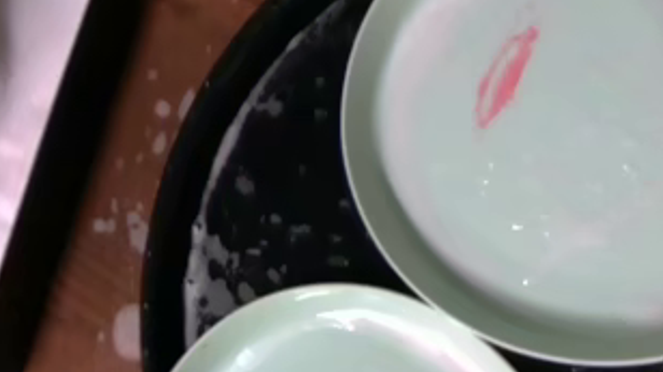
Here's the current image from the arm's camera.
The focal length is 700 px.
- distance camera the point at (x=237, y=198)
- 34 centimeters
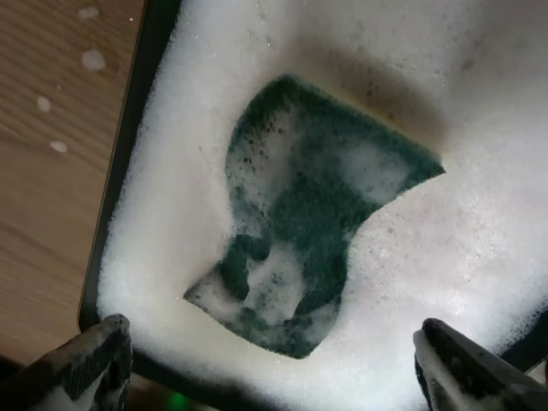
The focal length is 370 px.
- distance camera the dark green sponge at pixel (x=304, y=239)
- 15 centimeters
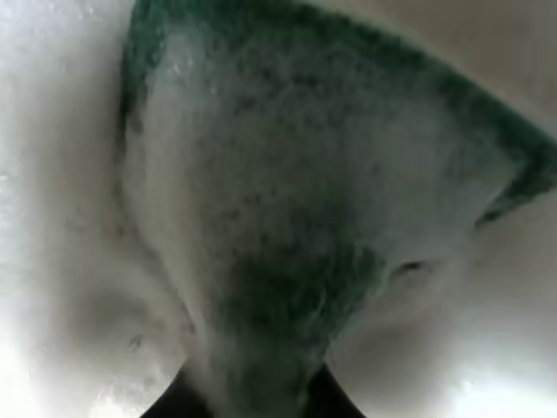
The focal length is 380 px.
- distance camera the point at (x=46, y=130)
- 8 centimeters
